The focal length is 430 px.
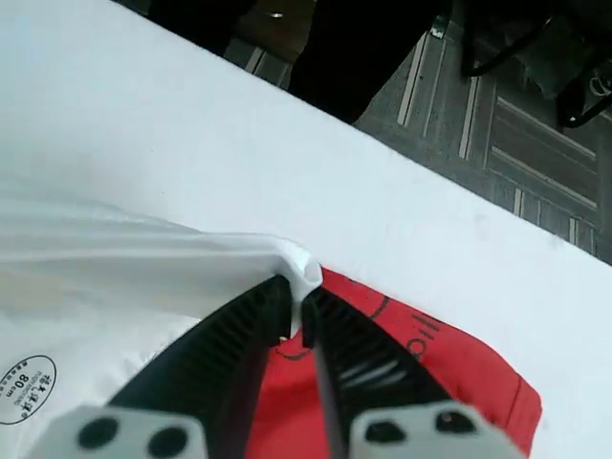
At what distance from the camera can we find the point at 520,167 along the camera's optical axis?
1.441 metres

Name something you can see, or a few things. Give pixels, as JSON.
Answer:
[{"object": "folded red shirt", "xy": [430, 368]}]

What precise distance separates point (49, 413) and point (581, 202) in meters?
1.669

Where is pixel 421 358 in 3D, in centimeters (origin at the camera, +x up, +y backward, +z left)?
(-7.7, -26.0, -6.3)

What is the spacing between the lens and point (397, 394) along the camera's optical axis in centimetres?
8.6

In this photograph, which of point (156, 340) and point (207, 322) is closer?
point (207, 322)

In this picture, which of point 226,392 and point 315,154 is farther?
point 315,154

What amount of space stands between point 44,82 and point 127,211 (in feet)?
0.316

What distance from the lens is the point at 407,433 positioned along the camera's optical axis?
74mm

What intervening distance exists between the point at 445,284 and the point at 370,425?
0.829ft

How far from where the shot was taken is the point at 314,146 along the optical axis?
314mm

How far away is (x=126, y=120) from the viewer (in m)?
0.272

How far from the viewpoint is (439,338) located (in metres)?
0.264

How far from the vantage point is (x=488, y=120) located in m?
1.464

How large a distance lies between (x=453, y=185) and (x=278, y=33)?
3.212 feet

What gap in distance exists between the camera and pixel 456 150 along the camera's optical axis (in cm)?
136.1

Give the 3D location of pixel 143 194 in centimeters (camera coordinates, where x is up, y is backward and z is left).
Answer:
(2.1, -25.9, 10.4)

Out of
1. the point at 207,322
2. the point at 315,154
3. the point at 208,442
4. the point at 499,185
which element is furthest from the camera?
the point at 499,185
